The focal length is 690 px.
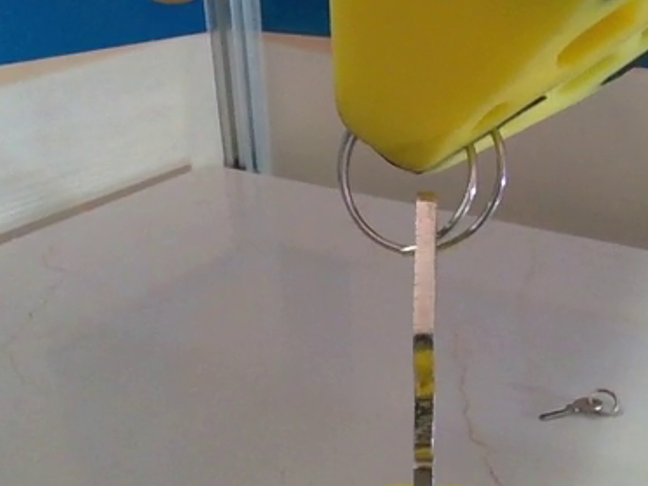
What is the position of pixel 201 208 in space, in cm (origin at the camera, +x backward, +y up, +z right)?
(-63.1, 3.0, -10.7)

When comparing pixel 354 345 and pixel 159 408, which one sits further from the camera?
pixel 354 345

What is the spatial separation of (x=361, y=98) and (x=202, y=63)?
692mm

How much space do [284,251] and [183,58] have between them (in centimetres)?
29.1

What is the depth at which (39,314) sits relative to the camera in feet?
1.52

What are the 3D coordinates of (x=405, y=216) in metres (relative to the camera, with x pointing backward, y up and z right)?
(-0.588, 0.022, 0.071)

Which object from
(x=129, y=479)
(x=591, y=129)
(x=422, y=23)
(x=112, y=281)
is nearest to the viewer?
(x=422, y=23)

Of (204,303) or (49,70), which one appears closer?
(204,303)

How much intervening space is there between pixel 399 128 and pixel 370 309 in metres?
0.37

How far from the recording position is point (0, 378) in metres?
0.40

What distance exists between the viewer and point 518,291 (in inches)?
18.05

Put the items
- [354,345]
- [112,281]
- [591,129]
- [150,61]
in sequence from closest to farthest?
[354,345]
[112,281]
[591,129]
[150,61]

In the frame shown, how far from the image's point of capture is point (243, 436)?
0.34 meters

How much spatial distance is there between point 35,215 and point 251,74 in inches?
10.56

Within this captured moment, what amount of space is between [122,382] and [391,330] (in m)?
0.16

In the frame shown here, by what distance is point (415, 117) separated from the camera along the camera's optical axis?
0.08 meters

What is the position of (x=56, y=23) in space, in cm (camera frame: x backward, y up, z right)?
(-60.5, 18.1, -21.9)

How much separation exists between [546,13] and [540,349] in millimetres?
357

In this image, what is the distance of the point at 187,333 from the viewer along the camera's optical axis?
431mm

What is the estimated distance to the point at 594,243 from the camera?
0.53 metres

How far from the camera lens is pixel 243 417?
13.90 inches

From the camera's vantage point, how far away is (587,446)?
0.31 m
